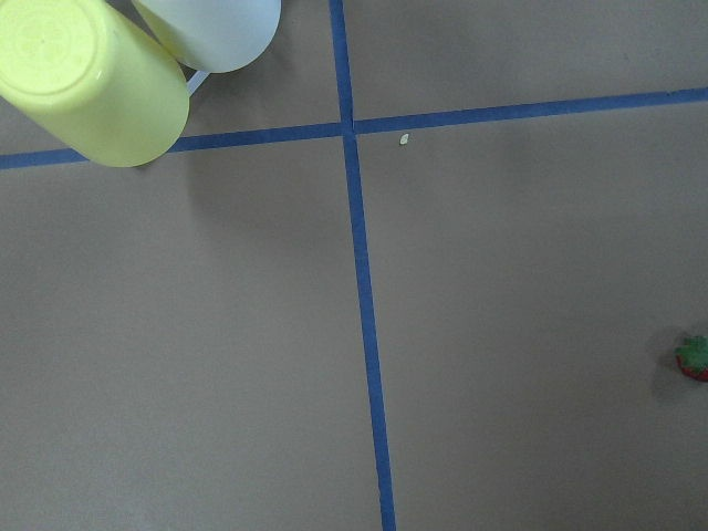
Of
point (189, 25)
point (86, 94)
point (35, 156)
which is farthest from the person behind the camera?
point (35, 156)

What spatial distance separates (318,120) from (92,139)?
0.16 m

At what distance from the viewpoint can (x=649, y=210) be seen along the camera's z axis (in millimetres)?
371

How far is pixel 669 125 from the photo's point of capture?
0.37m

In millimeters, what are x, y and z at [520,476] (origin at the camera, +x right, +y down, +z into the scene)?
(120, 151, 374)

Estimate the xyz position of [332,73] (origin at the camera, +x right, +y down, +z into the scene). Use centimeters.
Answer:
(-1.6, -13.8, 36.3)

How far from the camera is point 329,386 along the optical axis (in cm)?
36.9

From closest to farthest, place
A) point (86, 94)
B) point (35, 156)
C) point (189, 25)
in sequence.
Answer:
point (86, 94)
point (189, 25)
point (35, 156)

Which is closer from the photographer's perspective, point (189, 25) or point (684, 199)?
point (189, 25)

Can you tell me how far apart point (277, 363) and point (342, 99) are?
0.634 feet

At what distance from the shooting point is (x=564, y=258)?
0.37 metres

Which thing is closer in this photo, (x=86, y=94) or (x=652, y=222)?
(x=86, y=94)

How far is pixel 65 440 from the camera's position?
1.196 ft

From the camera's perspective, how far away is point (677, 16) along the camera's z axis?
368mm

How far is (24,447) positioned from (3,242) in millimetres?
146

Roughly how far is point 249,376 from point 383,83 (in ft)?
0.75

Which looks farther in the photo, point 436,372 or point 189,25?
point 436,372

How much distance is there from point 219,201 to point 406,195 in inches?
5.21

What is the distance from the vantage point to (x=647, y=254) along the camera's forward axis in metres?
0.37

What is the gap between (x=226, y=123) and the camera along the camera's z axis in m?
0.36

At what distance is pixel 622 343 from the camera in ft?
1.22

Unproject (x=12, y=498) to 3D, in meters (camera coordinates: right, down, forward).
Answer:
(-0.244, 0.164, 0.365)

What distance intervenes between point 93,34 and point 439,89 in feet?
0.77
